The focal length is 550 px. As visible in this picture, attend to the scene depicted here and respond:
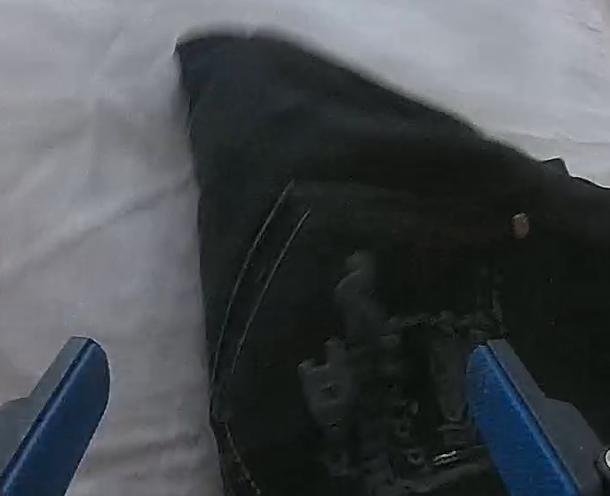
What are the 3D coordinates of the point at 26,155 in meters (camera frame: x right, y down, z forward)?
(-0.101, -0.032, 0.179)

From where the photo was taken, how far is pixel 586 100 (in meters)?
0.363

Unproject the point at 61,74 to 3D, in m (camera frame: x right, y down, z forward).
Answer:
(-0.097, -0.068, 0.197)

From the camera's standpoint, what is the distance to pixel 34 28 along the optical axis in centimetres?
19.8

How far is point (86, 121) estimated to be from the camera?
0.195 metres

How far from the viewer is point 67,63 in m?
0.200

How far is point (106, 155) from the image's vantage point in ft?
0.638

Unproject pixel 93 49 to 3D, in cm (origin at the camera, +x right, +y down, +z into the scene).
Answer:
(-8.9, -8.2, 20.8)

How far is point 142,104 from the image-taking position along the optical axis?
0.210 meters

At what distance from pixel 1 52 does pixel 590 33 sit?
1.622ft

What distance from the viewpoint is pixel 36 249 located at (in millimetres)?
169

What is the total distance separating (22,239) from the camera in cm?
16.8

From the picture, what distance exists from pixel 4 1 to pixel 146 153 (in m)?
0.100

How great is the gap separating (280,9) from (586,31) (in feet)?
1.159

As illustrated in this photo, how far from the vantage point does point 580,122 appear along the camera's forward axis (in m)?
0.343
